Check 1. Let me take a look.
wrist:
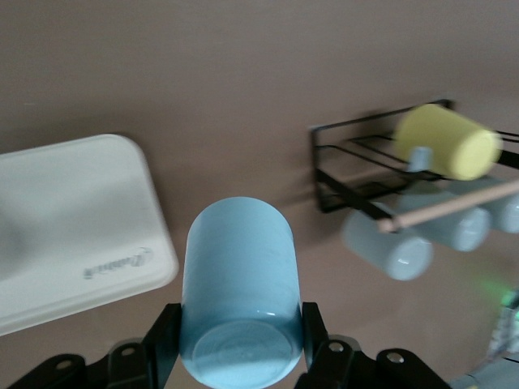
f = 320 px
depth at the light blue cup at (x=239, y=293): 5 inches
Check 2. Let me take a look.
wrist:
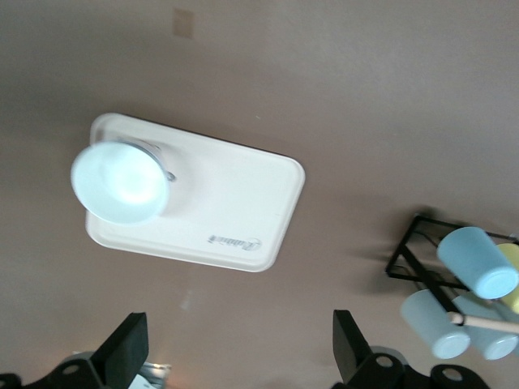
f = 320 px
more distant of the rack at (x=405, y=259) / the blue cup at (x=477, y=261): the rack
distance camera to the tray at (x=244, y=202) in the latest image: 20 inches
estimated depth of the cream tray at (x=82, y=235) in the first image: 15 inches
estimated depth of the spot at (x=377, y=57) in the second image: 17 inches
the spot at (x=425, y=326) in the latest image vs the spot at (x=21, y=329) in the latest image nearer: the spot at (x=425, y=326) in the latest image
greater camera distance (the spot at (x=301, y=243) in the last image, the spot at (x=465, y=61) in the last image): the spot at (x=301, y=243) in the last image
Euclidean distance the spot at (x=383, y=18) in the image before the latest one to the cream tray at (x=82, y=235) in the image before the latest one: 19 inches
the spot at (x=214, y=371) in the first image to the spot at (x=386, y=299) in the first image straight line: 22 inches
